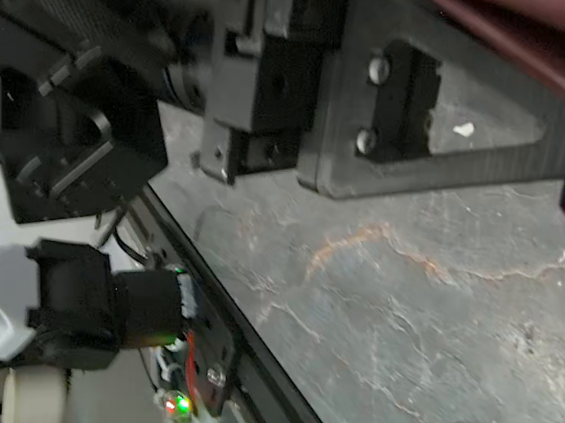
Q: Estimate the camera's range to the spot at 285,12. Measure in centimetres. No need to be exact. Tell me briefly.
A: 15 cm, roughly.
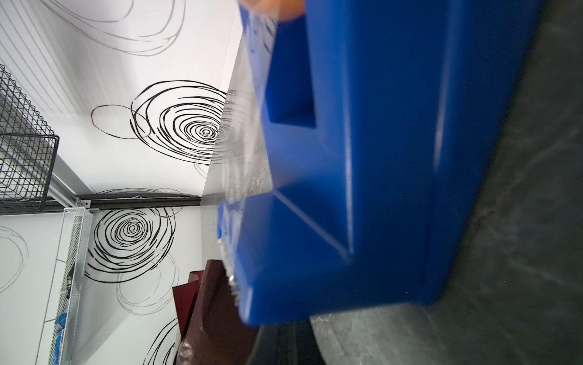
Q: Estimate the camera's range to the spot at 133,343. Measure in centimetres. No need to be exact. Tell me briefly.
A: 66 cm, roughly.
